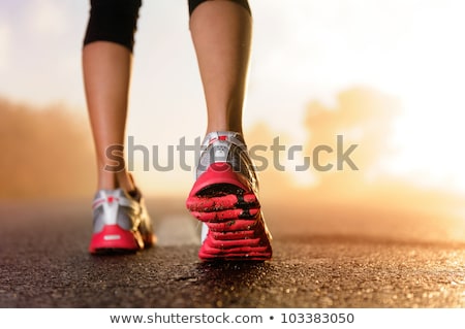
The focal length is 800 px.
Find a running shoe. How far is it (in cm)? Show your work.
Pixel: (228, 201)
Endpoints: (216, 132), (238, 260)
Apparent span = √((238 - 216)² + (260 - 132)²) = 130 px
Physical span ≈ 18.0 cm
Depth = focal length × physical span / apparent span = 800 × 18.0 / 130 = 110.8 cm
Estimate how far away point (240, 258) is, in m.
1.17
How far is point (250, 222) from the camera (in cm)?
110.4
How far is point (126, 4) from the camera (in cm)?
147.8
